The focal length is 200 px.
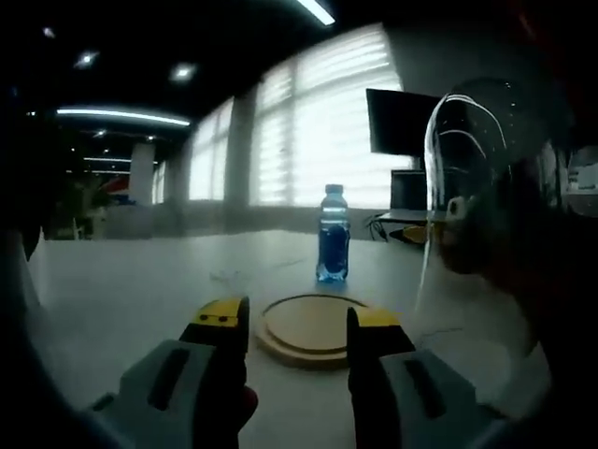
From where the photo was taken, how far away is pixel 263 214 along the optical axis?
2.12m

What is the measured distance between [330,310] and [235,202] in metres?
2.39

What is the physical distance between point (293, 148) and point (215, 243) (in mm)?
1351

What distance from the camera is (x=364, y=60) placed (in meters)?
1.31

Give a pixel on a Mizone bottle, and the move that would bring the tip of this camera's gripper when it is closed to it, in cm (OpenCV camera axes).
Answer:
(333,236), offset (6.5, -1.3, 27.6)

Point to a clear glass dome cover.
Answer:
(472,187)

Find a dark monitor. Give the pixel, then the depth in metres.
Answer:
[400, 120], 0.847 metres

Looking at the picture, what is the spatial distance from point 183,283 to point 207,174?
3.11 m

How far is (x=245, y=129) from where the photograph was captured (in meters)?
2.39

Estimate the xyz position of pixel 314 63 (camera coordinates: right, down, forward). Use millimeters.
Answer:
(128, -1692, 1676)

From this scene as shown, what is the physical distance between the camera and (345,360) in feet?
0.51

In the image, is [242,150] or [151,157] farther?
[151,157]

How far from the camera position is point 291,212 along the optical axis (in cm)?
186.4

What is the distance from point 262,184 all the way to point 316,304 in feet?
6.50

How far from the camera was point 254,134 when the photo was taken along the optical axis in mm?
2258

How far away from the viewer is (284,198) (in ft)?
6.31

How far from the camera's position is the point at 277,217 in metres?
1.98

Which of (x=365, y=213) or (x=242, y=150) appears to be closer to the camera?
(x=365, y=213)

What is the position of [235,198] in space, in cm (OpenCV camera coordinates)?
(-86.3, -24.5, 244.9)

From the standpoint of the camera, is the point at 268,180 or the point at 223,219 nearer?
the point at 268,180
